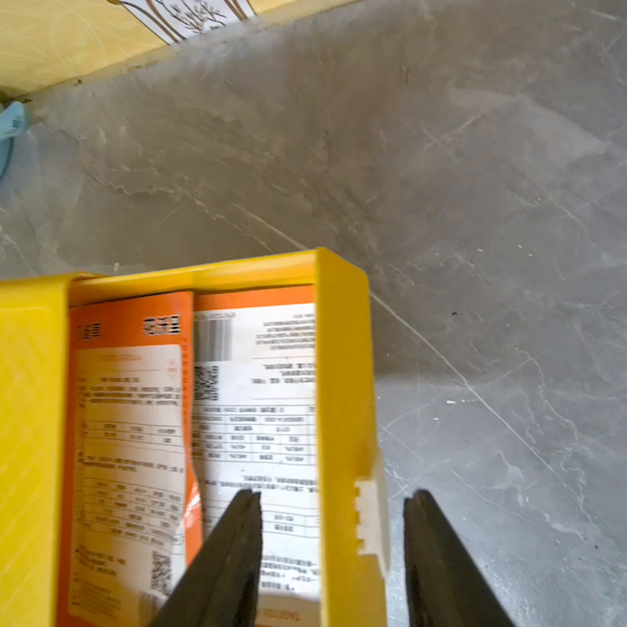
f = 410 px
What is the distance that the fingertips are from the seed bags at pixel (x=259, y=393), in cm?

10.7 cm

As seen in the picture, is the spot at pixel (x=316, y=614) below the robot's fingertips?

yes

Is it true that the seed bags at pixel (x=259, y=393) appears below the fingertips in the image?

no

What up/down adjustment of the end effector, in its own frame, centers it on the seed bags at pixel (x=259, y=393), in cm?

4.7 cm down

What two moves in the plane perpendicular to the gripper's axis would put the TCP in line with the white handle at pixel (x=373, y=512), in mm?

17 mm to the right / 45 mm down

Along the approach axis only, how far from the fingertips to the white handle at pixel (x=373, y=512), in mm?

32 mm

